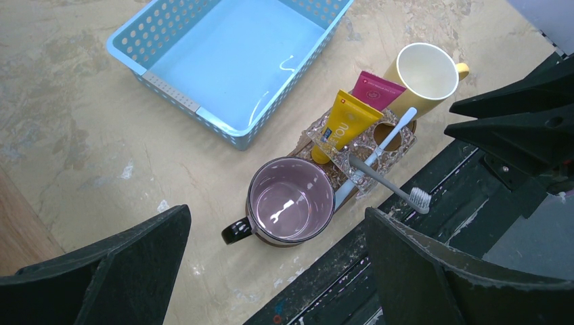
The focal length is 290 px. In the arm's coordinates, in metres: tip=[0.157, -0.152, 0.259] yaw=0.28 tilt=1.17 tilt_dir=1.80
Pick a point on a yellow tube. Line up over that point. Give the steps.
Yellow tube: pixel (353, 115)
Going straight down, the gripper lands at: (262, 237)
Offset right in the picture ~ 0.081 m
Offset up in the picture ~ 0.110 m
Picture right, in the arm's axes = (cos(yaw), sin(yaw)) = (cos(0.28), sin(0.28)) = (0.961, 0.276)
Picture up, in the arm's axes = (-sin(yaw), cos(yaw)) = (-0.276, 0.961)
Move = offset right * picture right + offset up * picture up = 0.081 * (0.961, 0.276) + 0.110 * (-0.276, 0.961) = (0.047, 0.128) m
Target = tip + move = (0.157, -0.152) + (0.047, 0.128) = (0.204, -0.024) m
Length of the move = sqrt(0.047**2 + 0.128**2) = 0.136 m
Lined up before the move (within 0.02 m)? 0.136 >= 0.02, so no
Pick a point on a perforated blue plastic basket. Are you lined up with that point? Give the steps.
Perforated blue plastic basket: pixel (222, 54)
Going straight down, the gripper lands at: (262, 237)
Offset right in the picture ~ -0.070 m
Offset up in the picture ~ 0.290 m
Picture right, in the arm's axes = (cos(yaw), sin(yaw)) = (cos(0.28), sin(0.28)) = (0.961, 0.276)
Picture up, in the arm's axes = (-sin(yaw), cos(yaw)) = (-0.276, 0.961)
Move = offset right * picture right + offset up * picture up = -0.070 * (0.961, 0.276) + 0.290 * (-0.276, 0.961) = (-0.147, 0.259) m
Target = tip + move = (0.157, -0.152) + (-0.147, 0.259) = (0.010, 0.107) m
Length of the move = sqrt((-0.147)**2 + 0.259**2) = 0.298 m
Lined up (within 0.02 m)? 0.298 >= 0.02, so no
